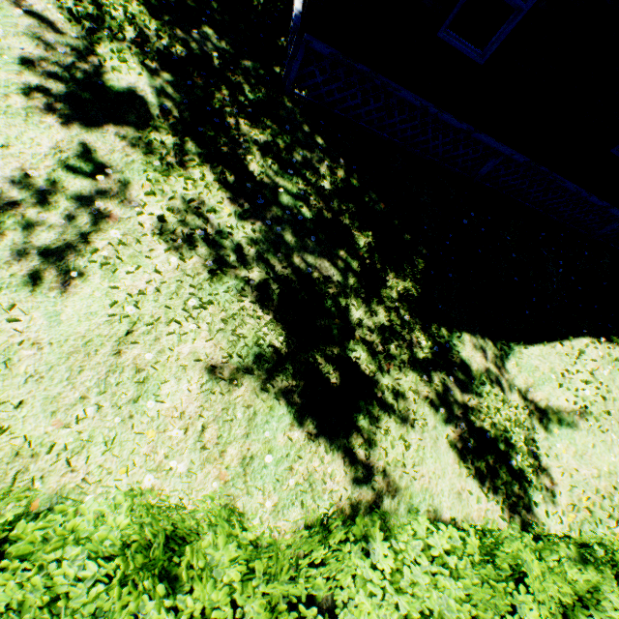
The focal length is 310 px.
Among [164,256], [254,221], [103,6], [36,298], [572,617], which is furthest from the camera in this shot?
[103,6]

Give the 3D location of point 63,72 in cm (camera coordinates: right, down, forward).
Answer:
(-337, -325, 424)

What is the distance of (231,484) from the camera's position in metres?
3.25

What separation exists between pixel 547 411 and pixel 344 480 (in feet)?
13.9

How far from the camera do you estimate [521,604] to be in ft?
7.05

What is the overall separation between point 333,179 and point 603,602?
604 cm

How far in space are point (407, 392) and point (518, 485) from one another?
2333mm

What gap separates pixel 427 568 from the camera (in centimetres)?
203

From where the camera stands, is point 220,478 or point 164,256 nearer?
point 220,478

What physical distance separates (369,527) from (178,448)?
6.63 ft

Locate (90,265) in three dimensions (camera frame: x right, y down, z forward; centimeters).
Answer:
(-246, -49, 348)

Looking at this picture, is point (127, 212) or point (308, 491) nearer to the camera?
point (308, 491)

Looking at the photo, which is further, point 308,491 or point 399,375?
point 399,375

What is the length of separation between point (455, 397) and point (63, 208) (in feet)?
19.5

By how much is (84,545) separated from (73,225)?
134 inches

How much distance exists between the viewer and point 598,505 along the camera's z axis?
16.2ft

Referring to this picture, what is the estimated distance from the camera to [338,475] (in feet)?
12.3

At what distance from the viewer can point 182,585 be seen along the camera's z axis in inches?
62.7

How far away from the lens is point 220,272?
4023 millimetres

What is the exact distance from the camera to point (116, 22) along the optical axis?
16.0 ft

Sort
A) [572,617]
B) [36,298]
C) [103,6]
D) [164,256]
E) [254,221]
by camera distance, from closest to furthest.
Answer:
[572,617]
[36,298]
[164,256]
[254,221]
[103,6]

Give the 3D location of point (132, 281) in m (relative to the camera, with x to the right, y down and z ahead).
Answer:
(-2.05, -0.32, 3.60)

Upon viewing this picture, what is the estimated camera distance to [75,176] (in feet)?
12.4
